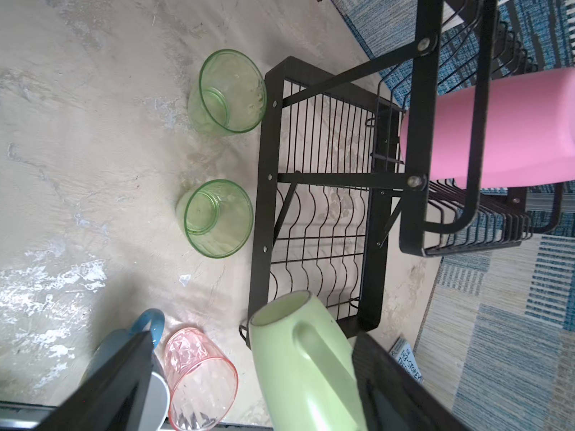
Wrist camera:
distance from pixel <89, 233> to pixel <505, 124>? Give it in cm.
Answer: Estimated: 40.1 centimeters.
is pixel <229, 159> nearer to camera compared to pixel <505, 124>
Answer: nope
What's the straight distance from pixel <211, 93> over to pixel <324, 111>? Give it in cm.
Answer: Roughly 21.4 centimeters in a straight line.
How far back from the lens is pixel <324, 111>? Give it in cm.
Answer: Somewhere near 45.2 centimeters.
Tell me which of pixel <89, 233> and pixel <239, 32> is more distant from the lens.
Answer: Looks like pixel <239, 32>.
